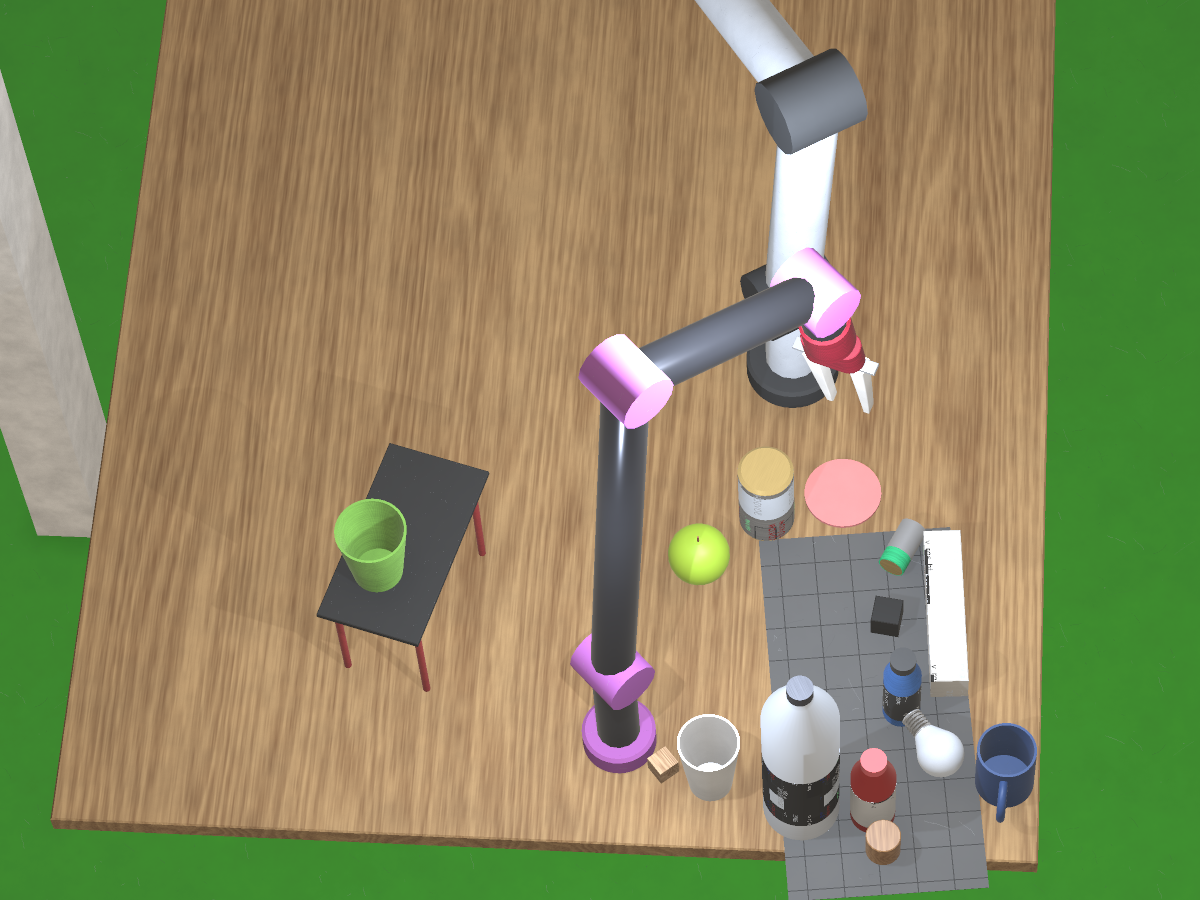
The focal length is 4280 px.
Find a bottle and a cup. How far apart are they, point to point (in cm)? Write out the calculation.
Bottle: pixel (800, 760), depth ≈ 473.0 cm
Cup: pixel (372, 543), depth ≈ 492.4 cm
Gap across the image ≈ 53.7 cm
Depth gap = 492.4 - 473.0 = 19.4 cm
Straight-line distance = sqrt(gap across the image^2 + depth gap^2) = sqrt(53.7^2 + 19.4^2) = 57.1 cm
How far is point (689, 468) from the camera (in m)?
5.164
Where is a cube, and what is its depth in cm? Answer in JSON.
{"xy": [663, 764], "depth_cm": 494.7}
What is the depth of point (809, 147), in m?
4.657
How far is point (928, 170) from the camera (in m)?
5.354
